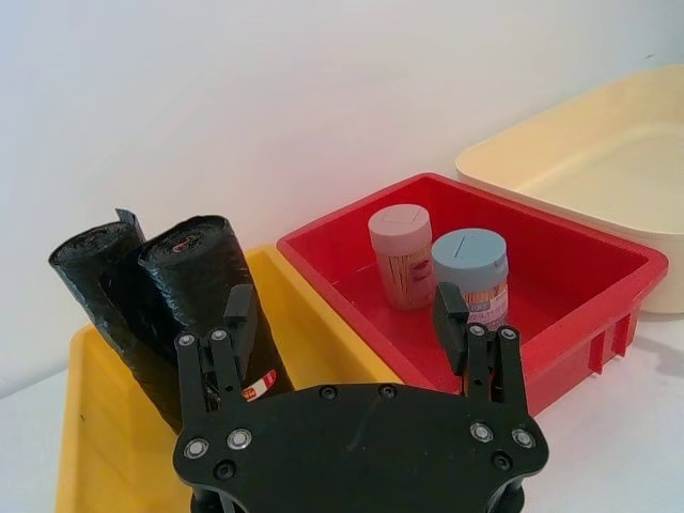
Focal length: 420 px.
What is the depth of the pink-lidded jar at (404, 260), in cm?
36.1
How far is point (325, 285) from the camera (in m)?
0.31
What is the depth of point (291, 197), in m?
0.47
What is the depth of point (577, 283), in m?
0.31
